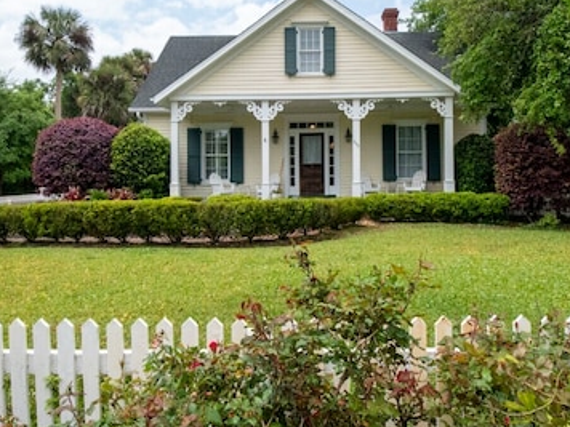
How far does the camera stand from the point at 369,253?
8933 mm

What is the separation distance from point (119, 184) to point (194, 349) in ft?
48.4

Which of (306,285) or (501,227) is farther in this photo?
(501,227)

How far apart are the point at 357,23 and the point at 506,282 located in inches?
430

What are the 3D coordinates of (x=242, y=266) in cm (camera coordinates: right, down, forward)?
(-65, 81, 809)

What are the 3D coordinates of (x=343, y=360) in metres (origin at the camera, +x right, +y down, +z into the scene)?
(0.21, 0.52, 1.86)

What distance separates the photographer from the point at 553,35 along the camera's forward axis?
10.5 meters

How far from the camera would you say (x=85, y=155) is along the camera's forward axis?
15999mm

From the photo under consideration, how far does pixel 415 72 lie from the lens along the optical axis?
1521 cm

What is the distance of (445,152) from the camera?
1516 centimetres

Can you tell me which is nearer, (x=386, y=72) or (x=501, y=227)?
(x=501, y=227)

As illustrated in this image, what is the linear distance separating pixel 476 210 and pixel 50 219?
33.9 ft

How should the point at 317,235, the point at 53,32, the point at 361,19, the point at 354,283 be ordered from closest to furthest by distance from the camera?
the point at 354,283 → the point at 317,235 → the point at 361,19 → the point at 53,32

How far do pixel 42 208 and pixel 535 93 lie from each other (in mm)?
11206

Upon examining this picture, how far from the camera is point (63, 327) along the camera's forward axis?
2.76 m

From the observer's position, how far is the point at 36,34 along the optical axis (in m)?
31.2

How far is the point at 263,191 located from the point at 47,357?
12.7m

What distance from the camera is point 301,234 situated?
38.6 feet

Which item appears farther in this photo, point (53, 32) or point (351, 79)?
point (53, 32)

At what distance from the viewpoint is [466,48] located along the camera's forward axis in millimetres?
14211

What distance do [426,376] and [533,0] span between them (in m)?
12.2

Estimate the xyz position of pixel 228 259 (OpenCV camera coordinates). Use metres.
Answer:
(-0.95, 0.76, 8.70)

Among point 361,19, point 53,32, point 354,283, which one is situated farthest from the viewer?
point 53,32
